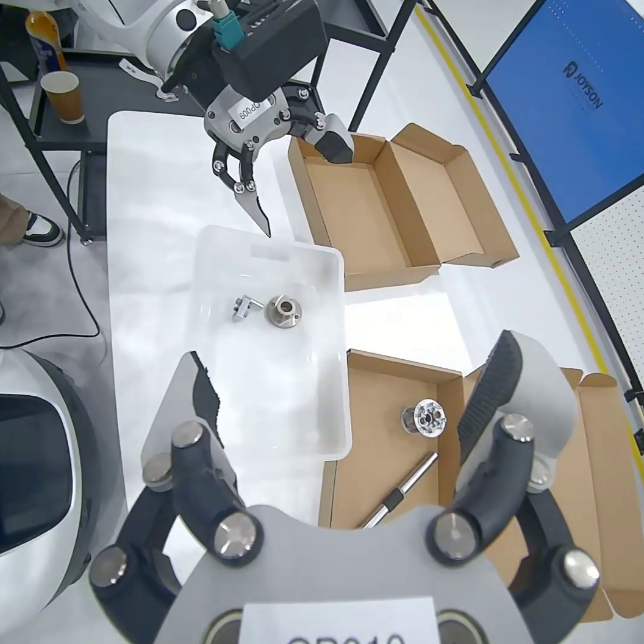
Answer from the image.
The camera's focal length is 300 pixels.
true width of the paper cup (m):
0.06
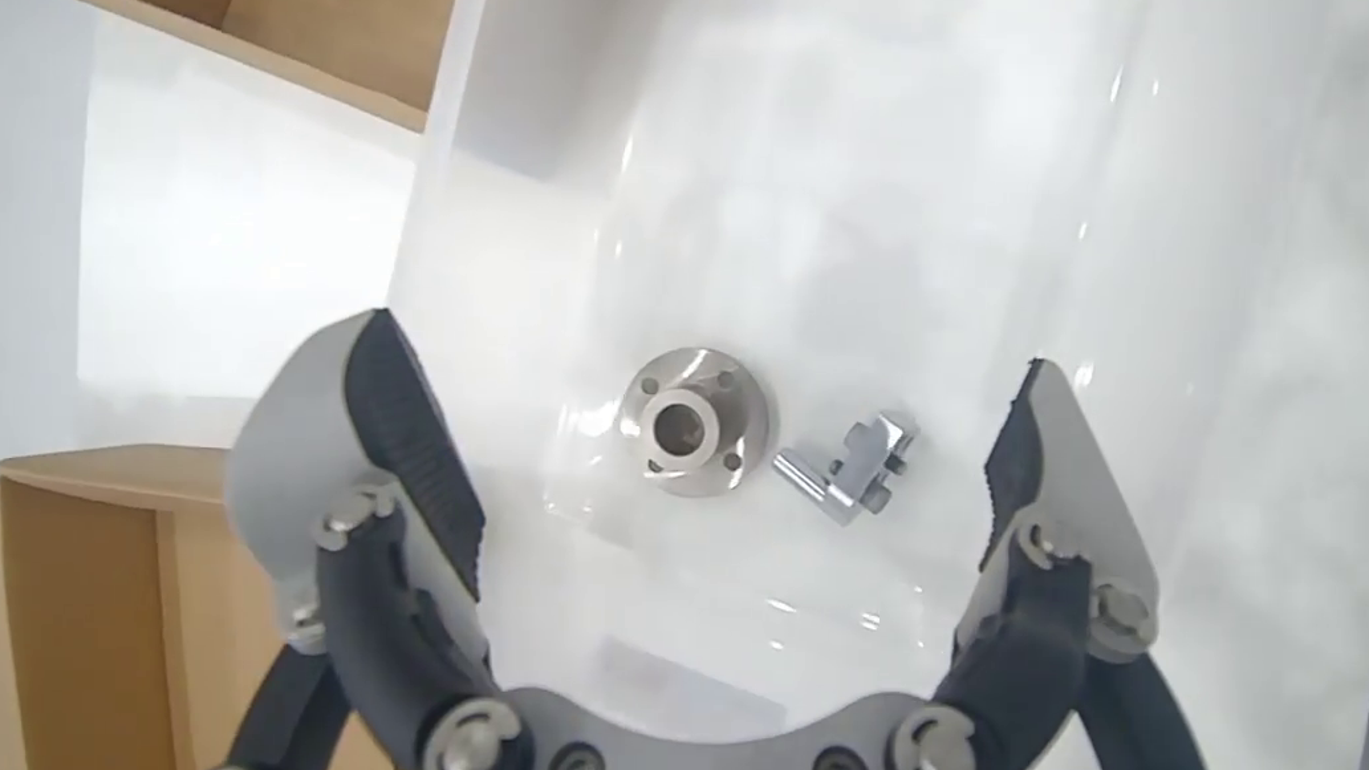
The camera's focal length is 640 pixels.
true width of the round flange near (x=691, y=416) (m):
0.05
